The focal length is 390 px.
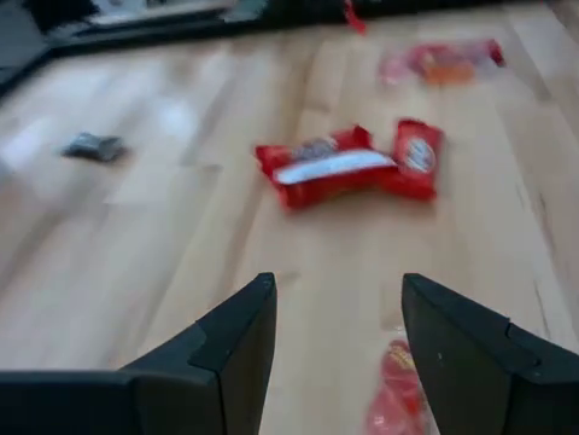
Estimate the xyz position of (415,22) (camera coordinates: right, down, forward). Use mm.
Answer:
(150, -231, 458)

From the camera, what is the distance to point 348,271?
0.739 ft

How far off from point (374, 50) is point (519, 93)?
168 millimetres

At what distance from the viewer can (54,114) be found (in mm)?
463

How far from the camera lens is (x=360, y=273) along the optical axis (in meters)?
0.222

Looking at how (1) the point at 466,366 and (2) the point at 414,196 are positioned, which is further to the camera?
(2) the point at 414,196

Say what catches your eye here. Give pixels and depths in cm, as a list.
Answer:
- small orange-red candy (401, 387): 17.3 cm

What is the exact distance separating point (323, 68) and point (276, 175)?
0.211 m

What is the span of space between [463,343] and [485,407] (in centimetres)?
1.1

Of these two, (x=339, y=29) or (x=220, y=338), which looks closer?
(x=220, y=338)

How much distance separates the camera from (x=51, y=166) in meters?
0.379

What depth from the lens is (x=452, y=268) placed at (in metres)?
0.212

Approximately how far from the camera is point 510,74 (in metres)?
0.341

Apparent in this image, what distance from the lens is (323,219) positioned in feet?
0.849

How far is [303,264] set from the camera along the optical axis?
0.773ft

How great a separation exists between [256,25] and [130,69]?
17.5 centimetres

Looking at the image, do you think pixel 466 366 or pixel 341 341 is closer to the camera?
pixel 466 366

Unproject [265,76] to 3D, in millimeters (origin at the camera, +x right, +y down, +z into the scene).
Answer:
(-25, -153, 427)
